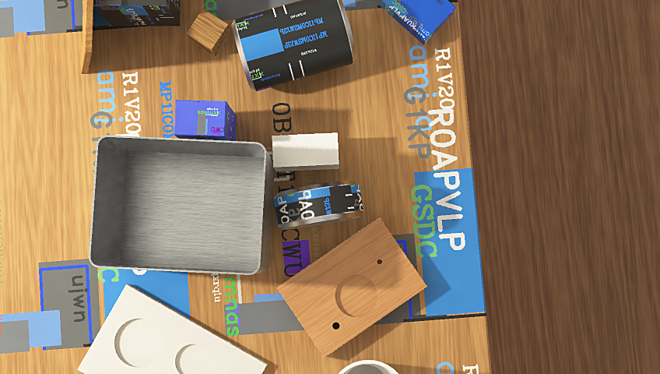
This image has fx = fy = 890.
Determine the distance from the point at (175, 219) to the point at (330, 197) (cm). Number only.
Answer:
17.9
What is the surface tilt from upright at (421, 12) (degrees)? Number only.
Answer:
90
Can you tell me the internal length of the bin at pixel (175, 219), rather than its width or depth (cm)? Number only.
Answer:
15.1
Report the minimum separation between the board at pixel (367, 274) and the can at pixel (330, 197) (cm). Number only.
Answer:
1.3
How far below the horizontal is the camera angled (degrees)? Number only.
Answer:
85
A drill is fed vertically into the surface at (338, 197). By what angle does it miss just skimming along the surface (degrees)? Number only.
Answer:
62
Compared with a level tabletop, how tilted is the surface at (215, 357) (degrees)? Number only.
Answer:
0
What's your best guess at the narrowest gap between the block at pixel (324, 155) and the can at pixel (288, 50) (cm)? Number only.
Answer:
4.9
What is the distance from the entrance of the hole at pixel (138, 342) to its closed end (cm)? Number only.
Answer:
0.4
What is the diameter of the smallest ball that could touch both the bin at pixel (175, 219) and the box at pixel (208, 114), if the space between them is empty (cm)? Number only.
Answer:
0.6
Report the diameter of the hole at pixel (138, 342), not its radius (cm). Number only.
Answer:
4.9
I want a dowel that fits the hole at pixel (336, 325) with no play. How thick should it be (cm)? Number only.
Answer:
0.7
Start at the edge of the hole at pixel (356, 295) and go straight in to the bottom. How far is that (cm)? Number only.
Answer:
0.4
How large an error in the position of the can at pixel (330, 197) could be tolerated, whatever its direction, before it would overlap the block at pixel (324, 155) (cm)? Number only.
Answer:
1.9
